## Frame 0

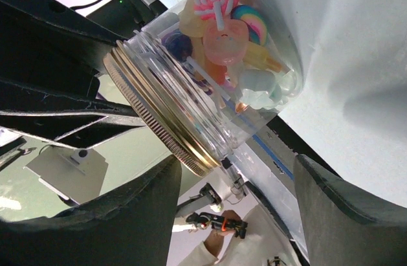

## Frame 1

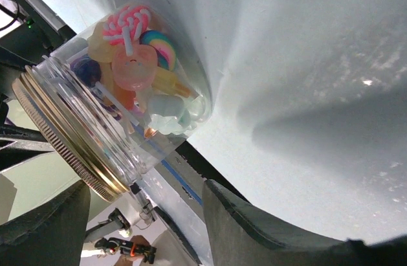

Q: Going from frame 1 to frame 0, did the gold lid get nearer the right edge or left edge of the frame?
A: right edge
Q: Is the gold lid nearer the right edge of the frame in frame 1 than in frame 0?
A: no
